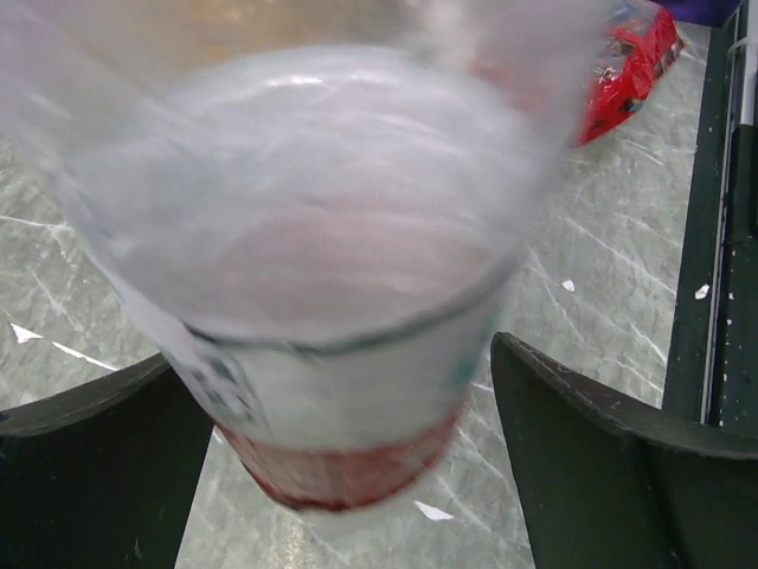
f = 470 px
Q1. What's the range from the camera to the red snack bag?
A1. 0.373 m.

